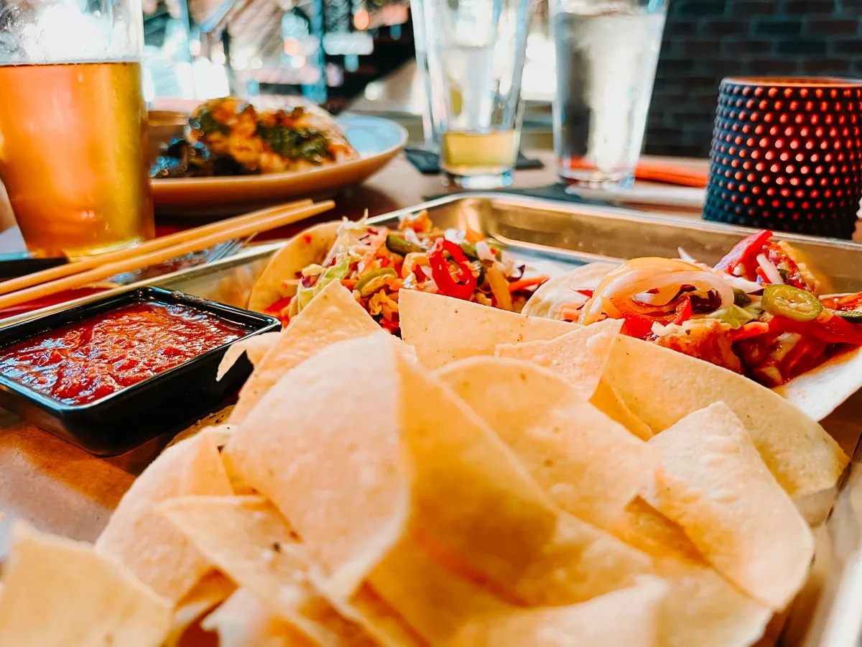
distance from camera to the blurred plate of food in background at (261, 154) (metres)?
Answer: In camera coordinates, the blurred plate of food in background at (261, 154) has a depth of 0.717 metres.
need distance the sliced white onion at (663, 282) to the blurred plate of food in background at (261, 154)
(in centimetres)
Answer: The distance of the sliced white onion at (663, 282) from the blurred plate of food in background at (261, 154) is about 37.9 centimetres.
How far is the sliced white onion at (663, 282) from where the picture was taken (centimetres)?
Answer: The sliced white onion at (663, 282) is at a depth of 42.9 centimetres.
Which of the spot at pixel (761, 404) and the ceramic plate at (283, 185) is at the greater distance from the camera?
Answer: Depth comparison of the spot at pixel (761, 404) and the ceramic plate at (283, 185): the farther is the ceramic plate at (283, 185).
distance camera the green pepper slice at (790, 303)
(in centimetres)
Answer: In camera coordinates, the green pepper slice at (790, 303) has a depth of 42.2 centimetres.
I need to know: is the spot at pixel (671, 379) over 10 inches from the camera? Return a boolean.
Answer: True
